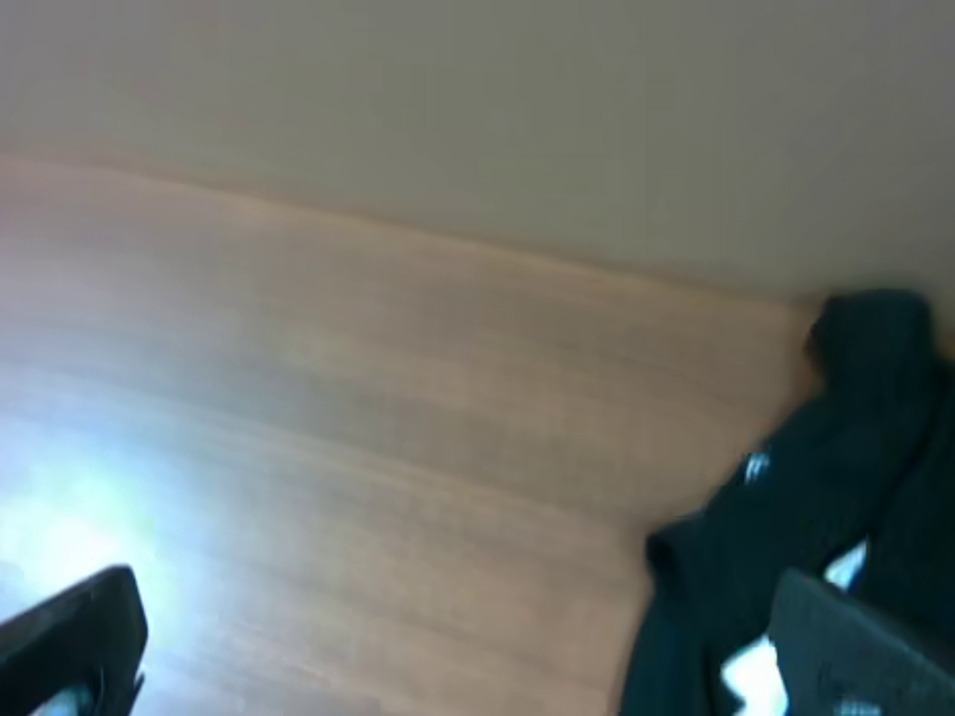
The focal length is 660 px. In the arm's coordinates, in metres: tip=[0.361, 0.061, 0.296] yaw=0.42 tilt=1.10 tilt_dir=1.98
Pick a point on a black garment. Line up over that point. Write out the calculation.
Black garment: pixel (854, 456)
Going straight down, the gripper lands: below the picture
Offset right in the picture ≈ 0.245 m
Offset up in the picture ≈ 0.182 m
Picture right, in the arm's axes = (cos(yaw), sin(yaw)) = (cos(0.42), sin(0.42)) = (0.913, 0.408)
Picture up, in the arm's axes = (-sin(yaw), cos(yaw)) = (-0.408, 0.913)
Move = offset right × picture right + offset up × picture up = 0.245 × (0.913, 0.408) + 0.182 × (-0.408, 0.913) = (0.149, 0.266) m
New position = tip + move = (0.361, 0.061) + (0.149, 0.266) = (0.510, 0.327) m
Distance to move = √(0.149² + 0.266²) = 0.305 m
Lined up before the move (within 0.02 m)? 0.305 ≥ 0.02, so no
